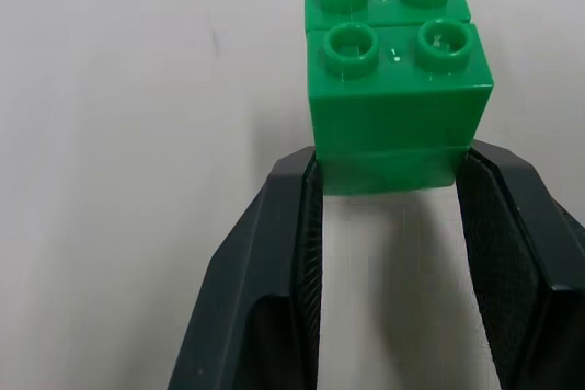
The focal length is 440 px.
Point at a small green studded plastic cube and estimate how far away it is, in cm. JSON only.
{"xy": [400, 83], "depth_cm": 7.8}
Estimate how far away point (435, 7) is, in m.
0.088
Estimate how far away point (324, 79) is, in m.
0.079
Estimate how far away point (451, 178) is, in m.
0.102
